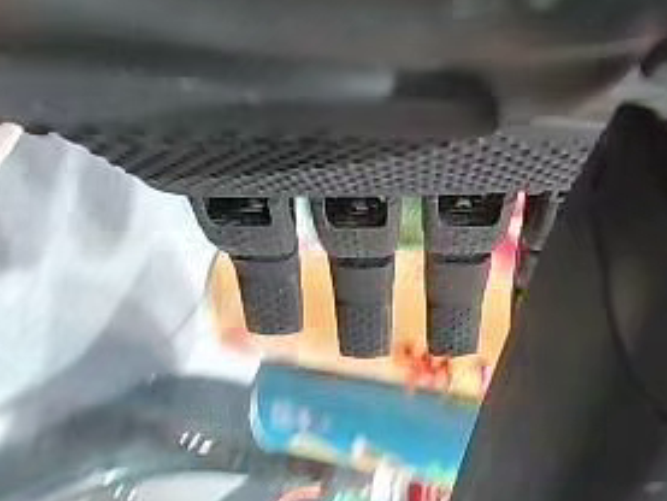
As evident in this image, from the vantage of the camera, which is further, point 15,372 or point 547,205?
point 15,372

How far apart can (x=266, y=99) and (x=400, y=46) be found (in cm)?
1.5

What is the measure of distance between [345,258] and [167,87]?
11.1cm

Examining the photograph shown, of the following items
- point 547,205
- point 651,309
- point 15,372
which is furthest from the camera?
point 15,372

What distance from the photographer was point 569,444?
2.07 inches

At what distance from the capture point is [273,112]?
0.227ft

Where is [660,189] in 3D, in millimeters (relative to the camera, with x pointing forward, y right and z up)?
(50, 23, 4)

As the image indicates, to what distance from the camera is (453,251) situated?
159 mm

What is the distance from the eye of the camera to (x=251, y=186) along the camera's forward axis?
4.22 inches

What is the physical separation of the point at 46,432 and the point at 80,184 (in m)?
0.111

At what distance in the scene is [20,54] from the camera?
2.47 inches

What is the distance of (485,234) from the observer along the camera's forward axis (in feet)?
0.486

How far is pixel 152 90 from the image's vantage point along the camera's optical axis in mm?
67

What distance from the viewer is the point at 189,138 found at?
0.083 metres

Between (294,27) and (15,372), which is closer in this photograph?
(294,27)

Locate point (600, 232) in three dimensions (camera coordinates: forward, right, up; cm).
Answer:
(5.4, 2.0, 0.1)

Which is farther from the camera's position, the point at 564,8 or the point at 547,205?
the point at 547,205

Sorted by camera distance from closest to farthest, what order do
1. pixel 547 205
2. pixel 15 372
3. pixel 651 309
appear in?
pixel 651 309 → pixel 547 205 → pixel 15 372

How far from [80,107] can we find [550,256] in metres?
0.044

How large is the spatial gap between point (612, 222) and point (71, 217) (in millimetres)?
313

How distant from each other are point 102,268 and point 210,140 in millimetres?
285

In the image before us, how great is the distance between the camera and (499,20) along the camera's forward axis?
52 mm

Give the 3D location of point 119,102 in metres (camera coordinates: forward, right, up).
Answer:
(0.070, -0.019, 0.012)
